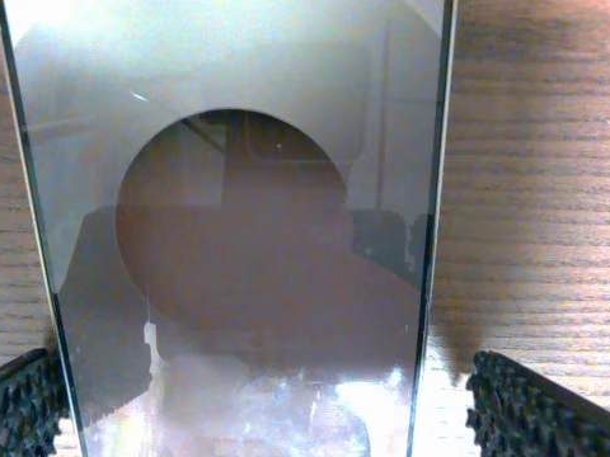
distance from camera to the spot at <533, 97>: 8.7 centimeters
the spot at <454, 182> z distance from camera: 9.0 centimeters
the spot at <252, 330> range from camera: 8.6 centimeters
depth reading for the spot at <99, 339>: 8.4 centimeters
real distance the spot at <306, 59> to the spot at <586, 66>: 5.8 centimeters
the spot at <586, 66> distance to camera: 8.7 centimeters
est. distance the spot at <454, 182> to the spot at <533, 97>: 2.3 centimeters
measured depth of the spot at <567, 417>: 6.9 centimeters
